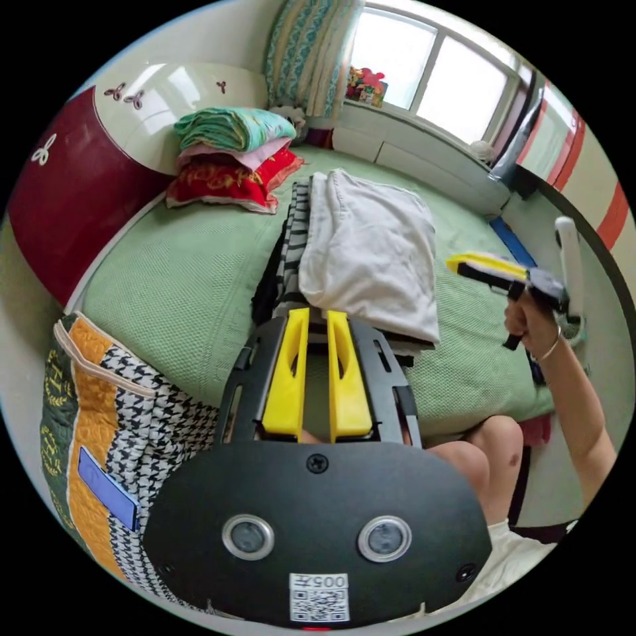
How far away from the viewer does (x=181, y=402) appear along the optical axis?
0.931 feet
